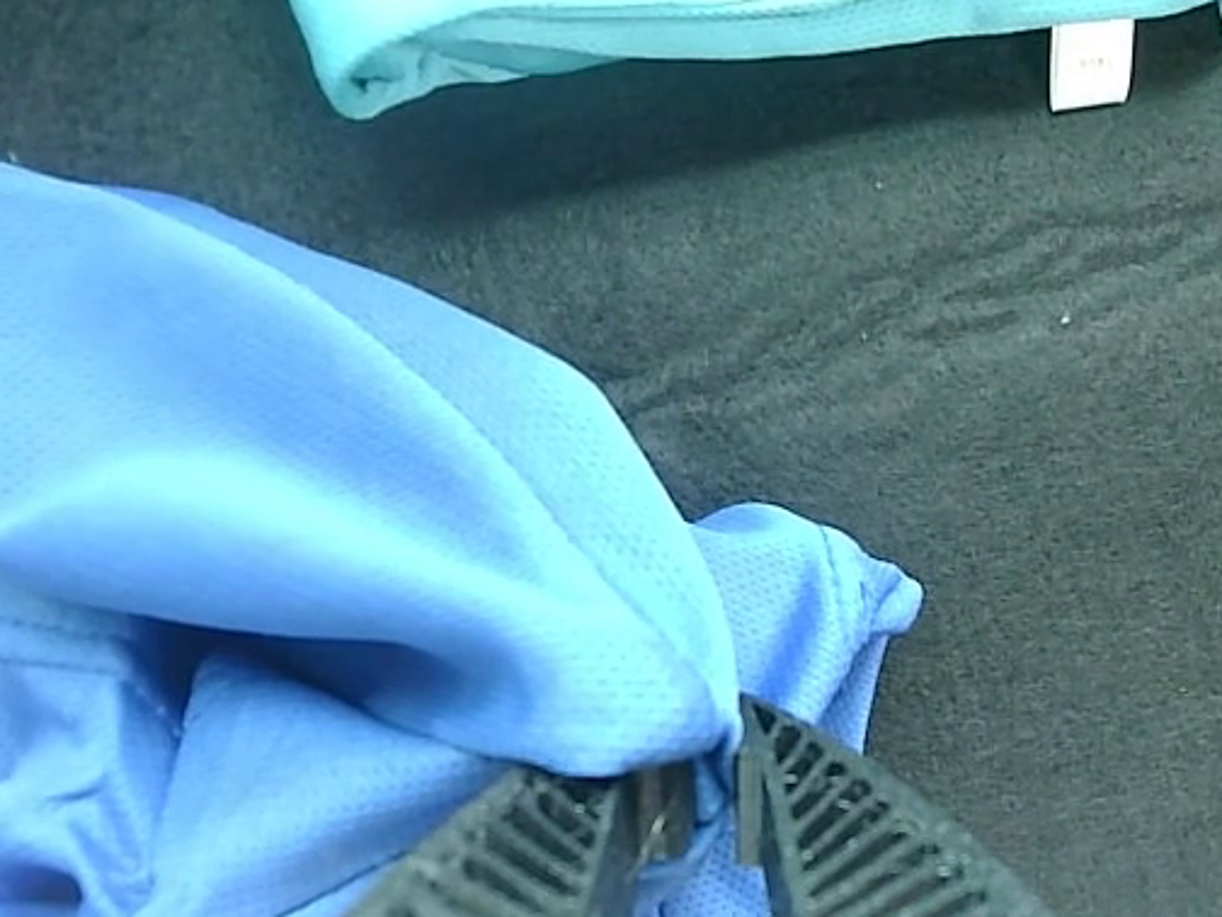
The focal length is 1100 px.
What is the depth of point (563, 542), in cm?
12.0
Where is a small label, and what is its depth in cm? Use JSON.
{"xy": [1092, 57], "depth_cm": 19.0}
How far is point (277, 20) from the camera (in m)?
0.188
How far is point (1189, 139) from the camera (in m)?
0.194
